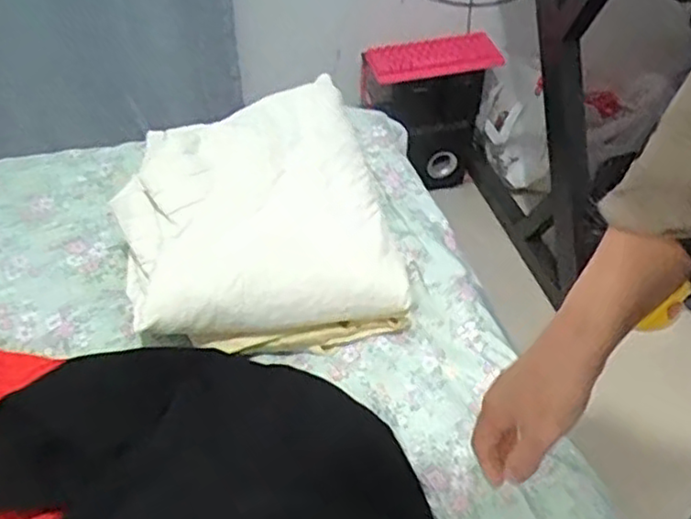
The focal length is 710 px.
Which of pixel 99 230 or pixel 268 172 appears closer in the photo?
pixel 268 172

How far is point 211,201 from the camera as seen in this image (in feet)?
2.317

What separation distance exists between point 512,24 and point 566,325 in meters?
1.341

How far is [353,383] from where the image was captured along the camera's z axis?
72.0 centimetres

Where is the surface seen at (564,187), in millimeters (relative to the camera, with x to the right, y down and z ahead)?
(419, -137, 1364)

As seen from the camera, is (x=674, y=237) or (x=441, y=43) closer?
(x=674, y=237)

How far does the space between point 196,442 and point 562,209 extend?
0.977 m

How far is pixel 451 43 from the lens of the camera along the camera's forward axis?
158.9 centimetres

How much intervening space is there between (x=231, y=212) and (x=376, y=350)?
21.1 cm

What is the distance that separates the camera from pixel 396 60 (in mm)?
1526

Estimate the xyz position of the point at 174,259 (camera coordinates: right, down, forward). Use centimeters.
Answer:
(-16.5, 0.0, 68.9)

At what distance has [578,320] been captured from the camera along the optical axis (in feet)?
1.451

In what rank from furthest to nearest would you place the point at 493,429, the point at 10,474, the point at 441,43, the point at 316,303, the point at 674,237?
1. the point at 441,43
2. the point at 316,303
3. the point at 10,474
4. the point at 493,429
5. the point at 674,237

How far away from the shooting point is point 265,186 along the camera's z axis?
2.354 ft

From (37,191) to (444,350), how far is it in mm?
522

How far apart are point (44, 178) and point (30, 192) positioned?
0.079 feet

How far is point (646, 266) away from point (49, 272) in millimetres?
633

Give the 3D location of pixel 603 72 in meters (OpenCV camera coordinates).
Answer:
(0.604, -0.436, 1.672)

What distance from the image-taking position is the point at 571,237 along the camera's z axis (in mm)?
1401

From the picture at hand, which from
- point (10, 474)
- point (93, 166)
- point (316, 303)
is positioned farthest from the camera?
point (93, 166)

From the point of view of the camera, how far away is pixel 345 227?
0.732 m

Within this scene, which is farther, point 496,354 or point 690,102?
point 496,354

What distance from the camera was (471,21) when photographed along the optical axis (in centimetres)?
160.4
